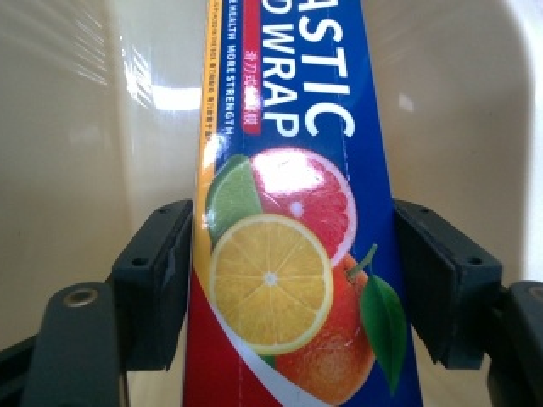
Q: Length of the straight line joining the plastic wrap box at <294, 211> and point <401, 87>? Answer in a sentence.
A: They're about 101 mm apart.
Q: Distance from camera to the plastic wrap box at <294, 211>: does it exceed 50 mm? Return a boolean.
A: true
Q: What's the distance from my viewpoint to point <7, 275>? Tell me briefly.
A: Approximately 101 mm.
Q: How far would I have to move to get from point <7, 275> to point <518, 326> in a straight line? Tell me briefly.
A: approx 123 mm
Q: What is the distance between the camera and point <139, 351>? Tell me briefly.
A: Looks like 74 mm.
